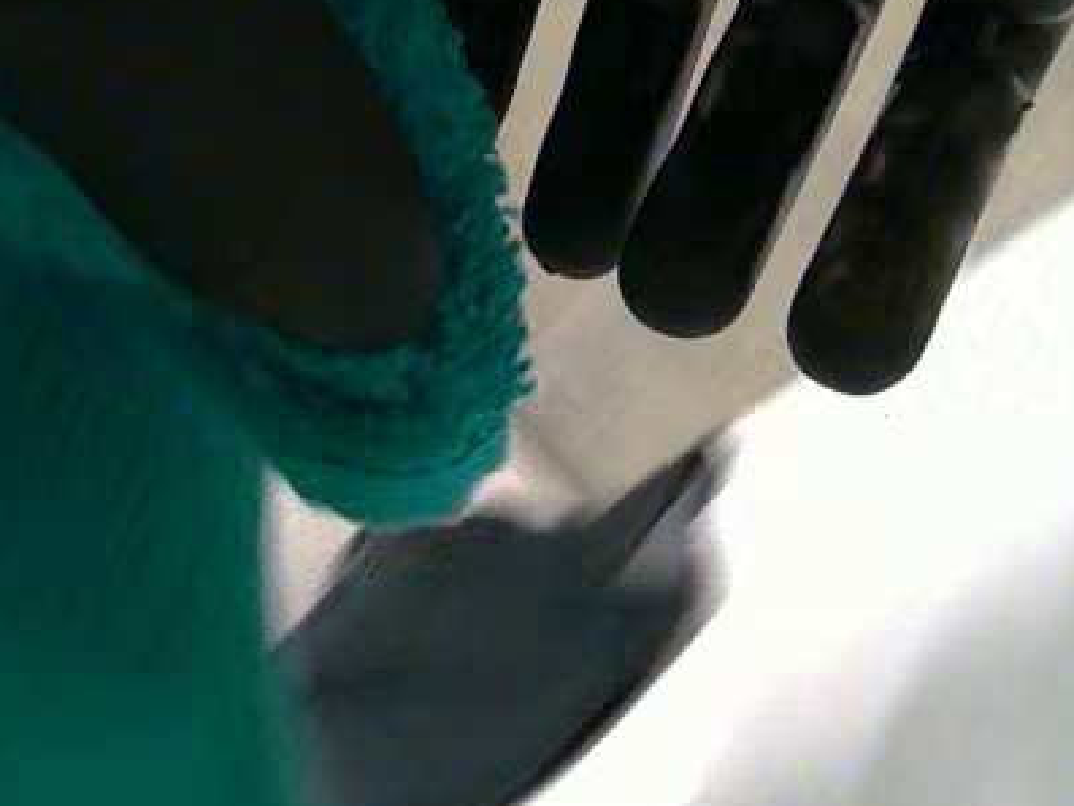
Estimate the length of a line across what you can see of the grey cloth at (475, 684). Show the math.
Physical size ~ 15.9 cm
Opposite edges: (310, 729), (697, 626)
Size in pixels = sqrt((697 - 310)**2 + (729 - 626)**2) = 400 px
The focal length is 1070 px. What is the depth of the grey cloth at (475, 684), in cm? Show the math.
Depth = focal length * physical size / size in pixels = 1070 * 15.9 / 400 = 42.5 cm
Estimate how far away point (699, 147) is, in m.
0.135
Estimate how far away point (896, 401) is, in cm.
48.2
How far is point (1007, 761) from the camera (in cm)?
21.1
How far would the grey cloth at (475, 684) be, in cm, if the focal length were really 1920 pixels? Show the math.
Depth = focal length * physical size / size in pixels = 1920 * 15.9 / 400 = 76.3 cm
